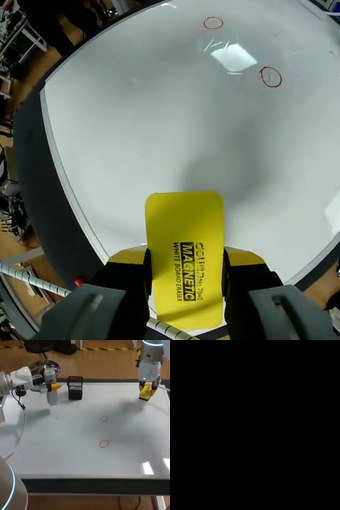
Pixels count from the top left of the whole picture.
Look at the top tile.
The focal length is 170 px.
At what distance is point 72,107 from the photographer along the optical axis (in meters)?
0.237

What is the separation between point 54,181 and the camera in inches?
9.09

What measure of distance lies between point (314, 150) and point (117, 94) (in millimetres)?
291

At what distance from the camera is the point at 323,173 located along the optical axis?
0.508 feet

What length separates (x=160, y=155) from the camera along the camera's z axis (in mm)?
198

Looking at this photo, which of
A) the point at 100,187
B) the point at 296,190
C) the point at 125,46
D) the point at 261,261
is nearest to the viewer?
the point at 261,261

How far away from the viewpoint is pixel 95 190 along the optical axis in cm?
21.1

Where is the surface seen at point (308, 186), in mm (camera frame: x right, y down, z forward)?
(177, 20, 159)

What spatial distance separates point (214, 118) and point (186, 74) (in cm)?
7.9

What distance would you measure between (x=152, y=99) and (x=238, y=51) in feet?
0.511

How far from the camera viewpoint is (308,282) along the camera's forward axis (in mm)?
142

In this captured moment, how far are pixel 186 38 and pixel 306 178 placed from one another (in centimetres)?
27.8

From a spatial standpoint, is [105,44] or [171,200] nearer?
[171,200]

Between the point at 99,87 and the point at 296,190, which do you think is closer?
the point at 296,190

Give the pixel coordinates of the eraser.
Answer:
[184, 256]

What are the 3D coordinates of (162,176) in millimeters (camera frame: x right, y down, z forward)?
(-9, 8, 195)

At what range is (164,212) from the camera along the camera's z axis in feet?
0.304

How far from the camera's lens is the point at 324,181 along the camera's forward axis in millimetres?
154
